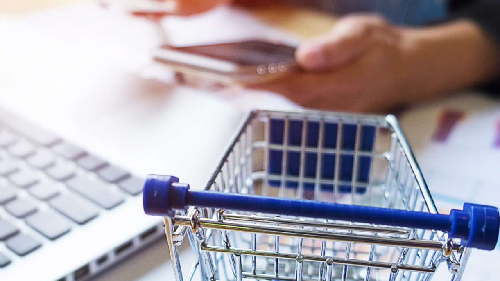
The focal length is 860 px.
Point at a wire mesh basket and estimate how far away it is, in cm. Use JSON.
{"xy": [316, 255], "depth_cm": 28.9}
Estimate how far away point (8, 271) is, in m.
0.326
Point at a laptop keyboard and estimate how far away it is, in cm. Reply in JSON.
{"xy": [1, 169], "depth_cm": 37.6}
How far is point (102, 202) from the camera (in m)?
0.355
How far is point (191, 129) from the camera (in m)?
0.408
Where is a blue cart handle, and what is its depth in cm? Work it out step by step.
Position in the image: (456, 221)
Edge pixels: (142, 193), (497, 228)
Size in pixels = √((497 - 142)² + (228 - 193)²) = 357 px
Real size ≈ 9.8 cm
Depth = focal length × real size / size in pixels = 860 × 9.8 / 357 = 23.6 cm
